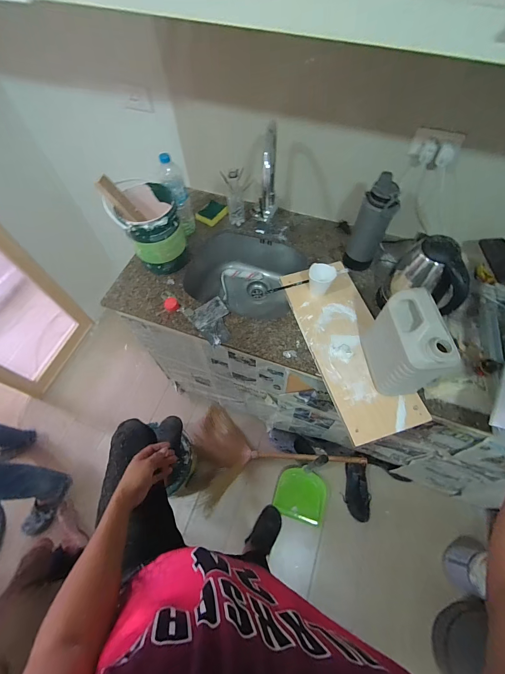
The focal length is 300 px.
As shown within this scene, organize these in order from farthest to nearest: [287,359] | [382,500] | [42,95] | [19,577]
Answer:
[382,500], [42,95], [19,577], [287,359]

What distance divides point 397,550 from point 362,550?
158 millimetres

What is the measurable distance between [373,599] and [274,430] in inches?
32.54

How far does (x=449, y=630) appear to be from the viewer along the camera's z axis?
46.38 inches

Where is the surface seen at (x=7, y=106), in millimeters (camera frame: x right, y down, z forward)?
(-944, -888, 1153)

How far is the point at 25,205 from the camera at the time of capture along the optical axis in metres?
1.398

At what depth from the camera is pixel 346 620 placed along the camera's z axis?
4.219 ft

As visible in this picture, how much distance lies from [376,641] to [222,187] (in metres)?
1.964

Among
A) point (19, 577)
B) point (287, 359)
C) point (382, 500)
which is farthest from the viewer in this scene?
point (382, 500)

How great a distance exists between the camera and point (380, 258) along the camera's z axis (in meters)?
0.970

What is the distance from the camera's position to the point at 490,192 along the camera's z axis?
1.255 m

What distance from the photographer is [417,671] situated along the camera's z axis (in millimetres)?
1227

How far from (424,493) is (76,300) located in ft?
7.058

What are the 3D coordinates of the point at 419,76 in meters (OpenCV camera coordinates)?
(0.382, -0.595, 0.680)

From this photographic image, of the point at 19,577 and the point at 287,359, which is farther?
the point at 19,577

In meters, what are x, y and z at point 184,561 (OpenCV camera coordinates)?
(-0.100, 0.327, 0.438)

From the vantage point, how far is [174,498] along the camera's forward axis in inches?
58.05

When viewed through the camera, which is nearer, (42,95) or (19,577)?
(19,577)

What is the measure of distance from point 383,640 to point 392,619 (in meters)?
0.086

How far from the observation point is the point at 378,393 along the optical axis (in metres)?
0.770

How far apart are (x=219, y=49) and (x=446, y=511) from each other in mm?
2016

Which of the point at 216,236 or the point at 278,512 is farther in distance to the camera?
the point at 278,512

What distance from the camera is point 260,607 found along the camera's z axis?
325 mm
